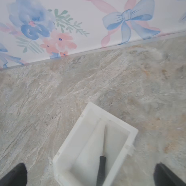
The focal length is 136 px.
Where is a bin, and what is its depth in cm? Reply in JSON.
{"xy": [72, 140], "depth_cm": 29.9}
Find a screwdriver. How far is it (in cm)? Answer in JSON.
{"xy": [100, 171], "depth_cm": 30.3}
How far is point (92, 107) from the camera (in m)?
0.306
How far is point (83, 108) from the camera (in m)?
0.406
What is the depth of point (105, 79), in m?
0.422
